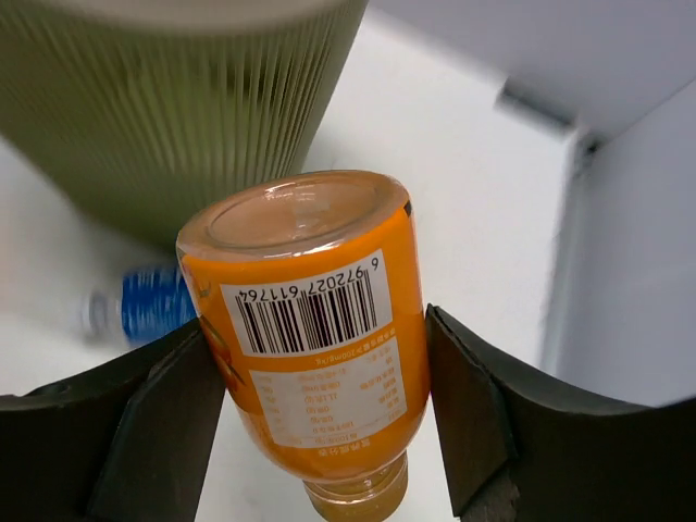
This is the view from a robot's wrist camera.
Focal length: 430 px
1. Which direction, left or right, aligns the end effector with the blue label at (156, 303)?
left
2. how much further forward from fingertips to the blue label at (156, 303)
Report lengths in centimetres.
around 10.1 cm
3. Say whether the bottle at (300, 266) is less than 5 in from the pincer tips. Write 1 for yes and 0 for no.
1
